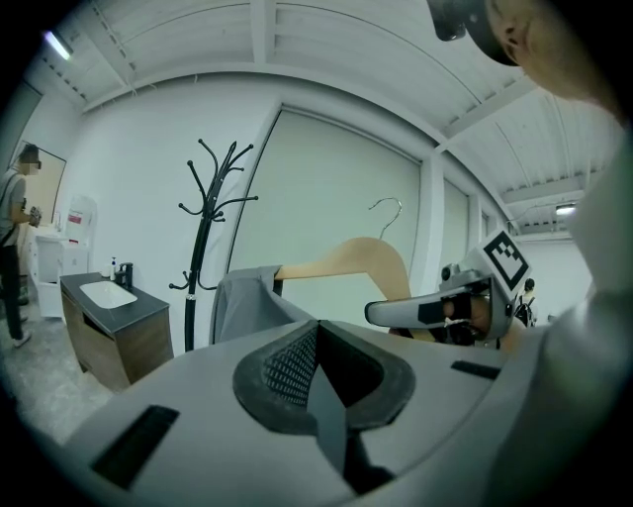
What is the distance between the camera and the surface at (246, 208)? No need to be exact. 1.02m.
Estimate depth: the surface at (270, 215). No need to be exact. 1.05m.
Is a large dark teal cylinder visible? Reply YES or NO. NO.
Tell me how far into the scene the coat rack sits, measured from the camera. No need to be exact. 0.58m.
